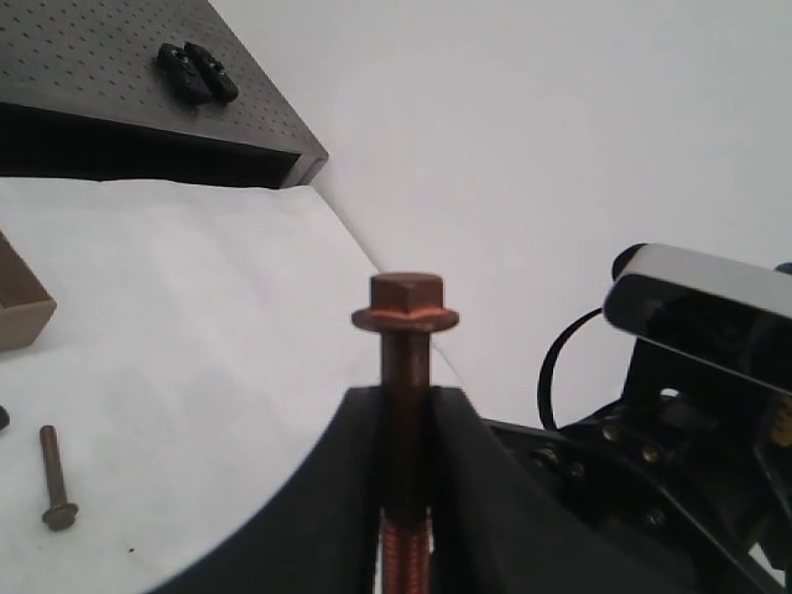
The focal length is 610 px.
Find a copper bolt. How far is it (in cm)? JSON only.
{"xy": [62, 512], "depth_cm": 39.4}
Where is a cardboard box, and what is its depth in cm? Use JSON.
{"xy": [26, 302], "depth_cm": 46.2}
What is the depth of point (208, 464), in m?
0.508
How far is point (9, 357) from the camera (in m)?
0.458
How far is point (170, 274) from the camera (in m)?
0.630
